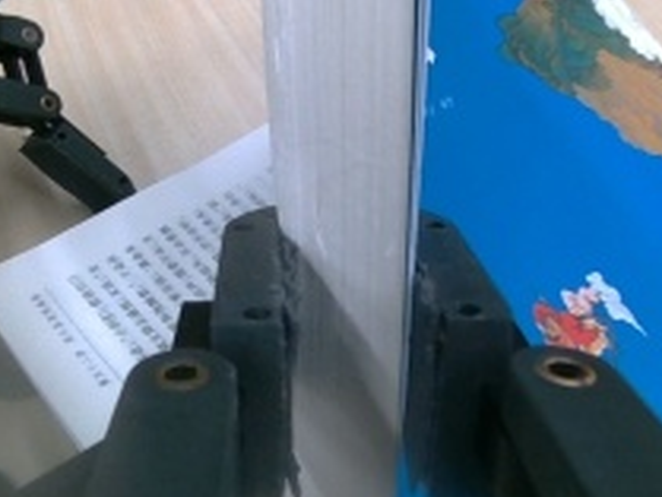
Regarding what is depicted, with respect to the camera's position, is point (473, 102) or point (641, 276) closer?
point (641, 276)

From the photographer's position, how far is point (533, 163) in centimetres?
26.5

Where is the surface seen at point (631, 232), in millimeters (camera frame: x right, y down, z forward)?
(109, -6, 260)

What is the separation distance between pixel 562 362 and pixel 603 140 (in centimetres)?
22.1

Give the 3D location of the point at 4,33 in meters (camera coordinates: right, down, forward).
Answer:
(-0.103, -0.068, 0.206)

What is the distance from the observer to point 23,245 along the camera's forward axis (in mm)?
244

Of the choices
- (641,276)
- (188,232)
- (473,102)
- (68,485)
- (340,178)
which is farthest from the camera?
(473,102)

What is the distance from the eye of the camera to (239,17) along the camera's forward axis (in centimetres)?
30.0

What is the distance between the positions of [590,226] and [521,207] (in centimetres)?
2.6

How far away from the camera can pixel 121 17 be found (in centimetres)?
29.3

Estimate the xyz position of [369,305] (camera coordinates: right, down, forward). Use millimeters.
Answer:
(5, 7, 89)

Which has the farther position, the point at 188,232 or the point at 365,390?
the point at 188,232

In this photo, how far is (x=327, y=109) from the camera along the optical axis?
0.082m

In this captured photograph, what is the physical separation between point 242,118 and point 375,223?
0.203 metres

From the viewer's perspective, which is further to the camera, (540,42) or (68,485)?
(540,42)

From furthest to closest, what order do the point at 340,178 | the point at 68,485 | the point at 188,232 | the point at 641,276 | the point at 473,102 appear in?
the point at 473,102 → the point at 641,276 → the point at 188,232 → the point at 340,178 → the point at 68,485

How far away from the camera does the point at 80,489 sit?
0.063 m

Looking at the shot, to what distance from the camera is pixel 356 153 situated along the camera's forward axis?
0.083 metres

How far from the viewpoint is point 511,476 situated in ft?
0.250

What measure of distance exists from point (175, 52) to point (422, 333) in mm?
238

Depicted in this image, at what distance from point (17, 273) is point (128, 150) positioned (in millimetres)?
73

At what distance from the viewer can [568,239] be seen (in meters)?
0.254
